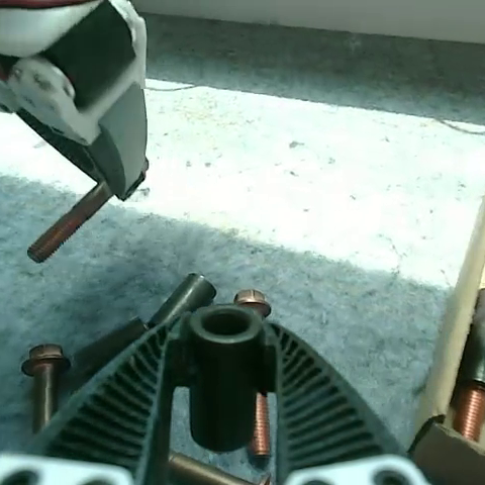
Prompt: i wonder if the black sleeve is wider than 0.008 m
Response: yes

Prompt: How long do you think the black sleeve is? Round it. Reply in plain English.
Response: 0.04 m or so.

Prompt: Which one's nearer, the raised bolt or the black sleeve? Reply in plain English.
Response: Closer: the black sleeve

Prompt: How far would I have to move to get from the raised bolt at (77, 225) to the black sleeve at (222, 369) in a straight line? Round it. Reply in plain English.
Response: The distance is about 0.13 m.

